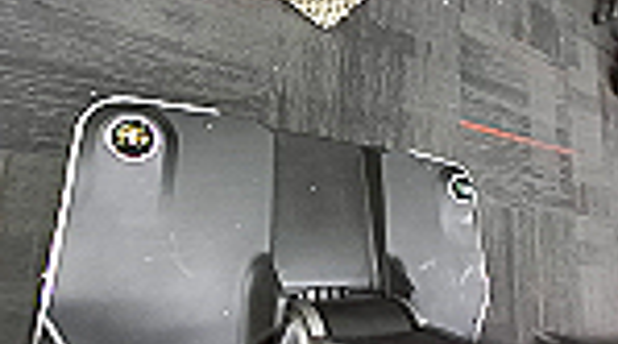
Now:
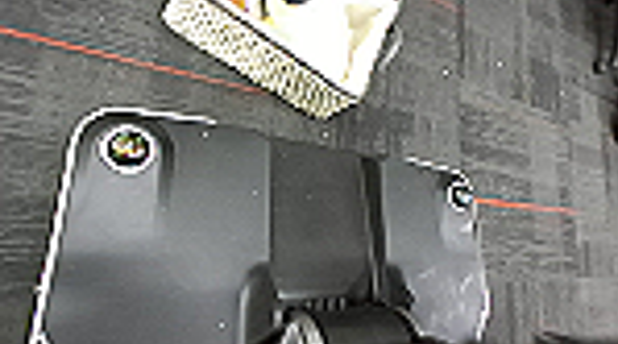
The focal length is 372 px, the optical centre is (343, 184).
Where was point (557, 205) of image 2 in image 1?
[556, 144]
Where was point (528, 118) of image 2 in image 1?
[528, 57]
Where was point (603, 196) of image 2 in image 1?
[600, 142]
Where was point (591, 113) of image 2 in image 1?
[589, 62]
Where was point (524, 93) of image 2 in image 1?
[524, 34]
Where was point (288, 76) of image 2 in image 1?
out of view
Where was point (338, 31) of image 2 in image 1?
out of view
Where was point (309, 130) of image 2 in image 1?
[316, 38]
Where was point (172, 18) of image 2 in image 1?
out of view
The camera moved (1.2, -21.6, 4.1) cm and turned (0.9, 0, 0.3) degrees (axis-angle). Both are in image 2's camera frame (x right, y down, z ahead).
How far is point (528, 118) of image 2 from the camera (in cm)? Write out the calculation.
Same point in image 1: (528, 57)
Lens distortion: small
With the camera's turn undone = (528, 57) rotated by (-0.9, 0, -0.3) degrees = (526, 63)
Shift in y = 63 - 118 = -55 px
Pixels from centre = 63 - 184 = -121 px
Depth = (focal length * move down - pixels from centre * move ahead) / shift = (372 * (-21.6) - (-121) * 4.1) / (-55) = (-8035.2 - (-496.1)) / (-55) = -7539.1 / (-55) = 137.1 cm
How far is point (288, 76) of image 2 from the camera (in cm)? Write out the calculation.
Same point in image 1: out of view, so can't triangulate
Estimated depth: about 74.2 cm
